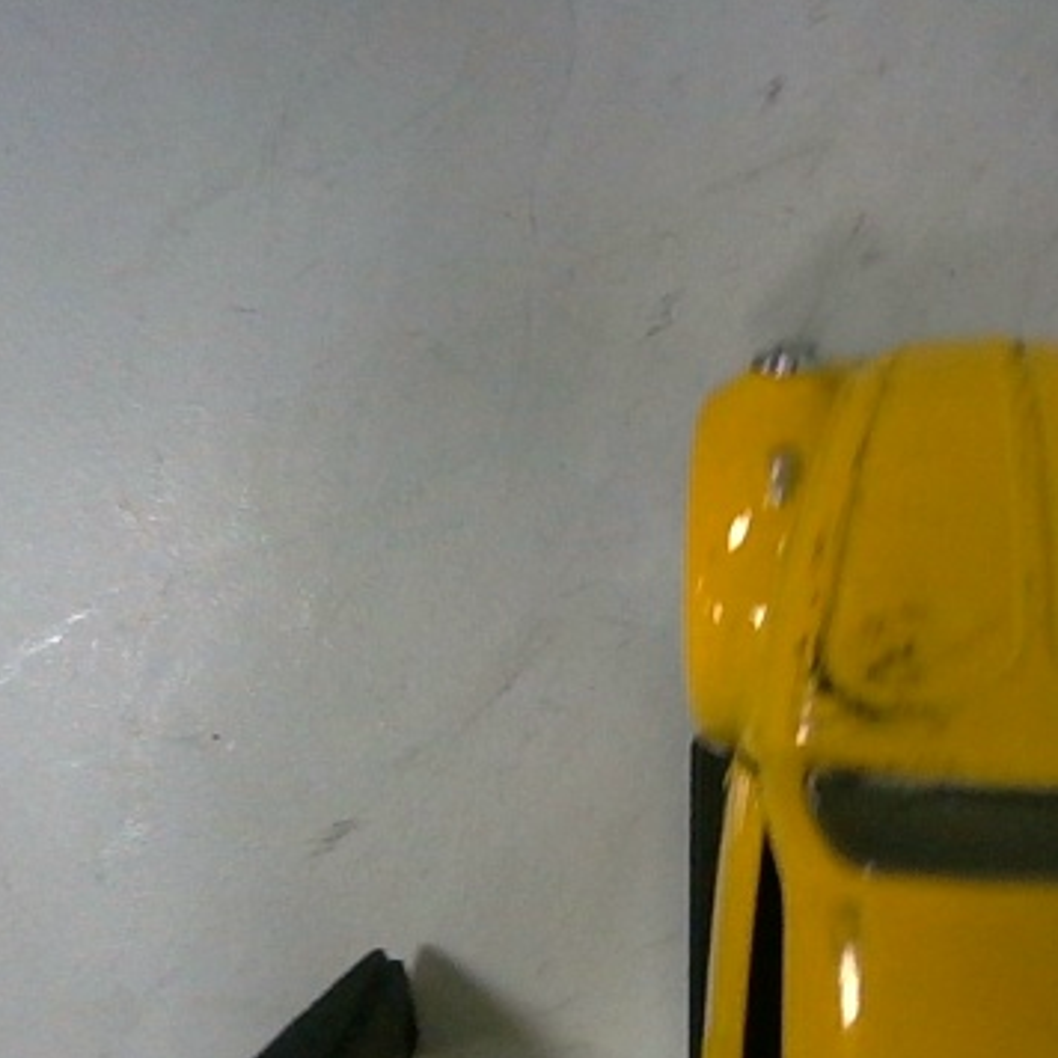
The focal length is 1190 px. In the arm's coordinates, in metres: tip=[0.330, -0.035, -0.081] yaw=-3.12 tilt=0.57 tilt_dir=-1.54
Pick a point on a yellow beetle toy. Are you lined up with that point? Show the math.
Yellow beetle toy: at (1032, 875)
Spot straight below the gripper: (783, 972)
Error right in the picture ≈ 0.012 m
Error up in the picture ≈ 0.011 m
Picture right, in the arm's axes = (cos(yaw), sin(yaw)) = (cos(-3.12), sin(-3.12)) = (-1.000, -0.022)
Picture up, in the arm's axes = (-sin(yaw), cos(yaw)) = (0.022, -1.000)
Move = error right * picture right + error up * picture up = 0.012 * (-1.000, -0.022) + 0.011 * (0.022, -1.000) = (-0.012, -0.011) m
New position = tip + move = (0.330, -0.035) + (-0.012, -0.011) = (0.318, -0.046) m
Distance to move = sqrt((-0.012)^2 + (-0.011)^2) = 0.016 m
Lined up (within 0.02 m)? 0.016 < 0.02, so yes
